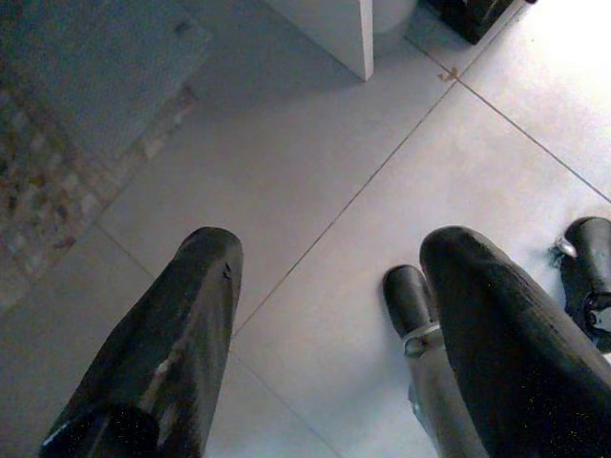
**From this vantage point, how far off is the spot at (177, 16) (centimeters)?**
about 66.9 cm

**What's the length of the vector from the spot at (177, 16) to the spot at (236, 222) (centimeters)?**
about 37.0 cm

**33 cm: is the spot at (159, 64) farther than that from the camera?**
yes

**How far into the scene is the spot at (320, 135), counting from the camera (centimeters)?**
about 63.5 cm

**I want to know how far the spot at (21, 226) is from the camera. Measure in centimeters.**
about 75.4 cm

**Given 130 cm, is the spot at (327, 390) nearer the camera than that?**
yes

